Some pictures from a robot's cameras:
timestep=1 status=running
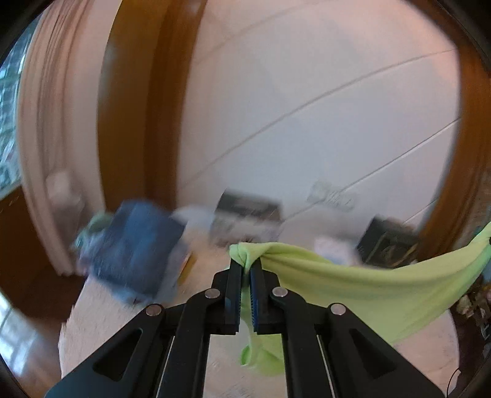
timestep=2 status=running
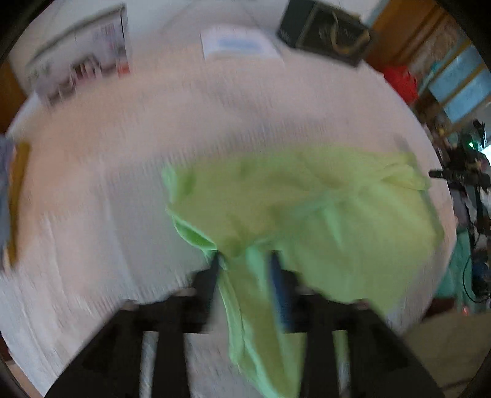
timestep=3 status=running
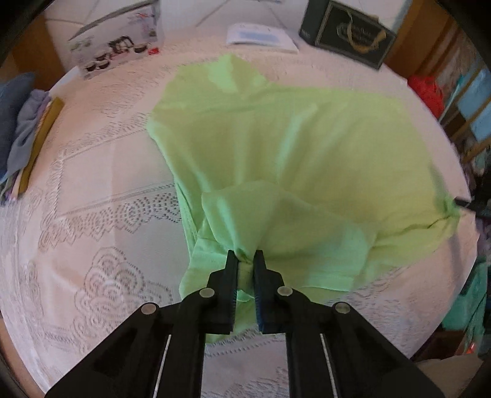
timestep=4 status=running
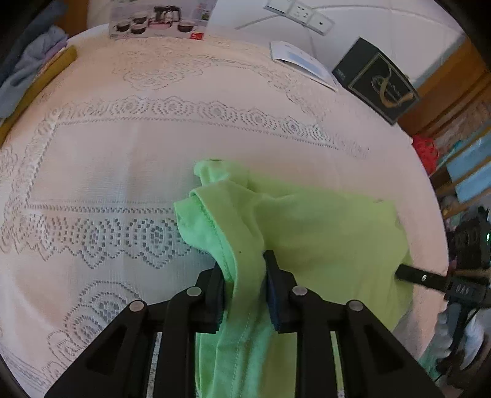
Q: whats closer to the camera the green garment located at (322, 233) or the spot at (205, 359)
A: The spot at (205, 359)
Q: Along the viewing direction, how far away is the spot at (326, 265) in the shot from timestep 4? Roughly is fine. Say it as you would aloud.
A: Five inches
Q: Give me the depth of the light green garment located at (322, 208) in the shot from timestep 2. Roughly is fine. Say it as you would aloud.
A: Eight inches
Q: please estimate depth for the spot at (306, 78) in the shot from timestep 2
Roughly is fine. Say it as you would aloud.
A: Twelve inches
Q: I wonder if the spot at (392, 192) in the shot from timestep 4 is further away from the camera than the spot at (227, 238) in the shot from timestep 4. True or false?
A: True
